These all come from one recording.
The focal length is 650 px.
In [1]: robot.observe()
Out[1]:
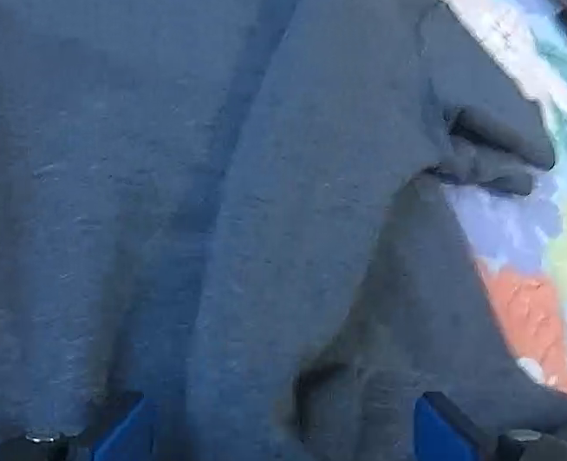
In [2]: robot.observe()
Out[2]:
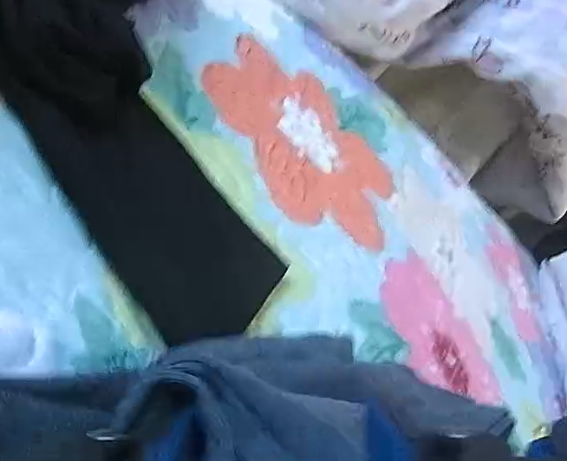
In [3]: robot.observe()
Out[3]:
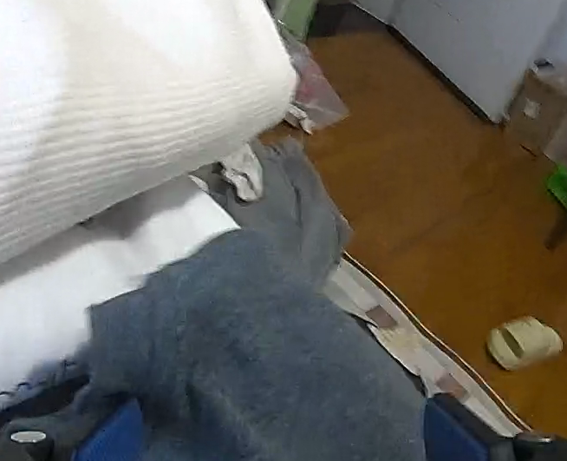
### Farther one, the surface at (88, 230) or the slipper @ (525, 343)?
slipper @ (525, 343)

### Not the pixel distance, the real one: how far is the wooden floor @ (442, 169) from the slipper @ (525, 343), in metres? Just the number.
0.708

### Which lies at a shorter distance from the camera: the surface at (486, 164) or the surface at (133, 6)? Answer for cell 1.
surface at (133, 6)

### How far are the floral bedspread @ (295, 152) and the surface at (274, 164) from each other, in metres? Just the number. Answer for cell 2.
0.032

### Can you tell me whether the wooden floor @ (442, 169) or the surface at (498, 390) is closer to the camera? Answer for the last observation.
surface at (498, 390)

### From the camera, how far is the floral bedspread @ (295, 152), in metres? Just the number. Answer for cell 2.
0.416

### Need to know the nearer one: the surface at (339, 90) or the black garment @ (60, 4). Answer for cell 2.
black garment @ (60, 4)

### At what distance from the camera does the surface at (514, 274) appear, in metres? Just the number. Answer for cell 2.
0.680

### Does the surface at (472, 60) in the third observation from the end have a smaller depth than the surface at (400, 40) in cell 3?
Yes

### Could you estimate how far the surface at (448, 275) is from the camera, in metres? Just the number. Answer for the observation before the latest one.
0.502

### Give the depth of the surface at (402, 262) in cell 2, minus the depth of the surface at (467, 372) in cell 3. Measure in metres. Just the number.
-0.811

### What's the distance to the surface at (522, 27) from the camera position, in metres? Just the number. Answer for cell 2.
0.630

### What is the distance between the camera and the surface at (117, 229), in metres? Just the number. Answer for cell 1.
0.197

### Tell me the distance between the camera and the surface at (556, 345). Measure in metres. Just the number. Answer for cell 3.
1.388

